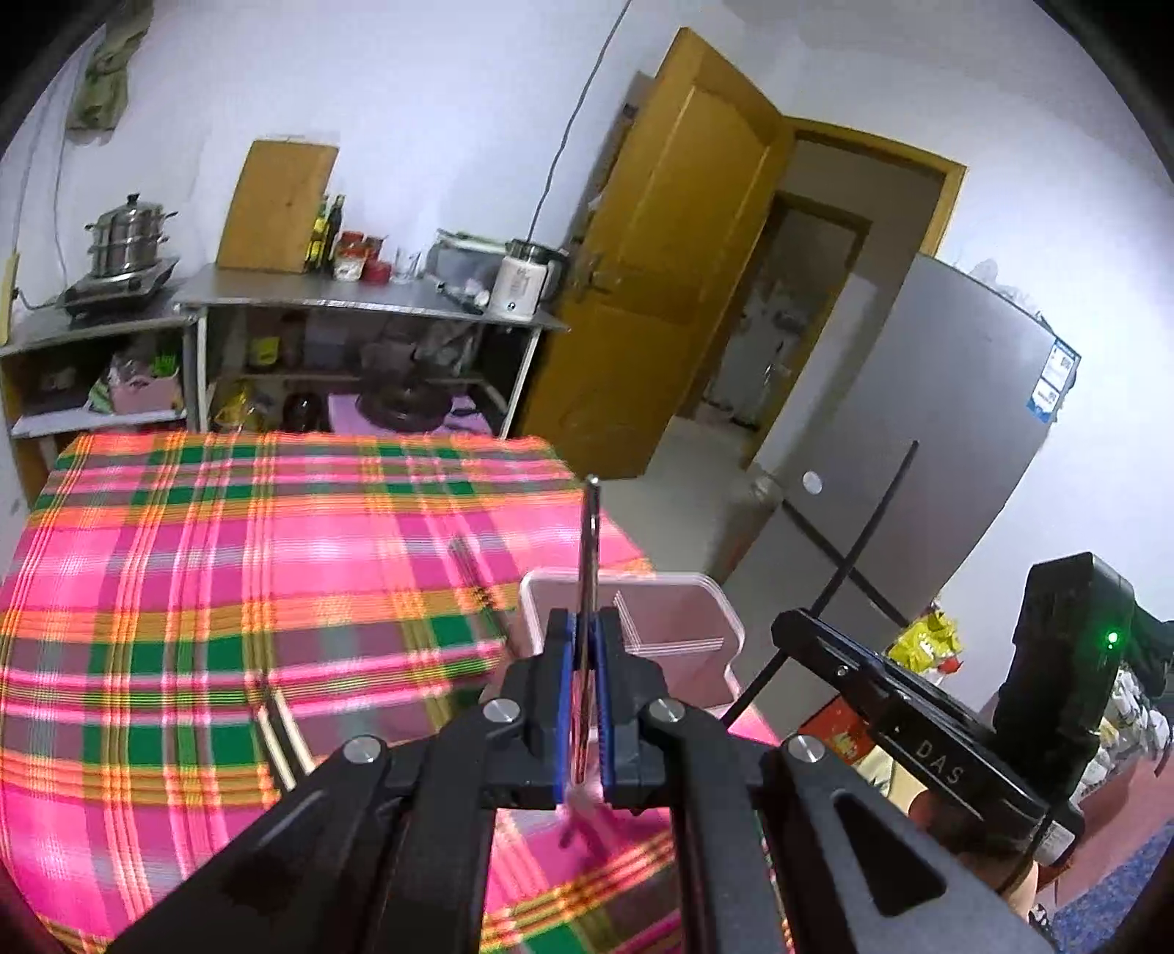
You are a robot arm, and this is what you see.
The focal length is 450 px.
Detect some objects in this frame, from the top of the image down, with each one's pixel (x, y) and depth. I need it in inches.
1. wooden cutting board: [281, 186], 35.0 in
2. dark glass bottle: [334, 221], 42.3 in
3. wooden door: [677, 223], 55.5 in
4. gray refrigerator: [954, 368], 28.1 in
5. pink plastic basket: [684, 623], 12.9 in

